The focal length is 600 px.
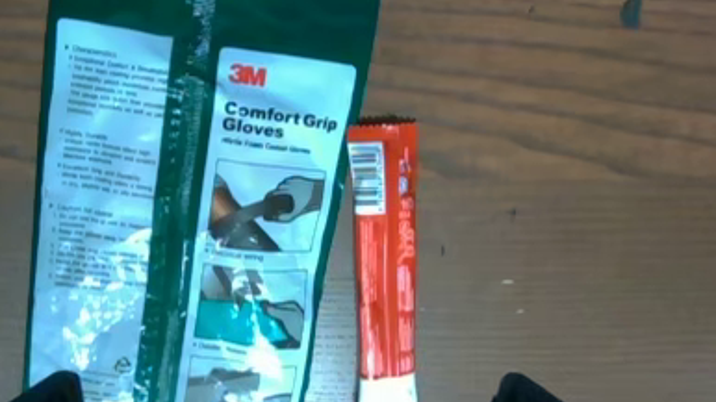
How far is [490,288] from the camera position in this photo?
0.31 m

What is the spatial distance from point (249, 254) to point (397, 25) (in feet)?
0.40

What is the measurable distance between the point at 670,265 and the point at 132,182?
26.8 cm

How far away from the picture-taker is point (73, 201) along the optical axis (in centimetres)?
25.2

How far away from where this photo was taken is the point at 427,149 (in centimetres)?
28.7

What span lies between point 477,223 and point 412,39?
93mm

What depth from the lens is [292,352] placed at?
28.6cm

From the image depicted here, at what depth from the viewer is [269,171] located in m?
0.26

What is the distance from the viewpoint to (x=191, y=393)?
28.0 cm

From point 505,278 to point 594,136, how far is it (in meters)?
0.08

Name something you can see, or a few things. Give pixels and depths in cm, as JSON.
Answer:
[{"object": "sachet", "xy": [384, 267], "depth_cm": 28.8}, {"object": "package", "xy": [186, 212], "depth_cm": 25.7}]

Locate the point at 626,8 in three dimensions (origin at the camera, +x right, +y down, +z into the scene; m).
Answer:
(0.120, -0.088, 0.289)

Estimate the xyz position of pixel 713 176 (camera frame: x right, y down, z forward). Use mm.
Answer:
(173, -12, 318)

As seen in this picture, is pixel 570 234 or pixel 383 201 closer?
pixel 383 201

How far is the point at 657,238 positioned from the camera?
32.1cm

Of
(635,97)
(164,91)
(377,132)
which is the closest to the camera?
(164,91)

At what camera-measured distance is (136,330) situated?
27.0 centimetres

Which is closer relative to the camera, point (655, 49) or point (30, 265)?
point (30, 265)
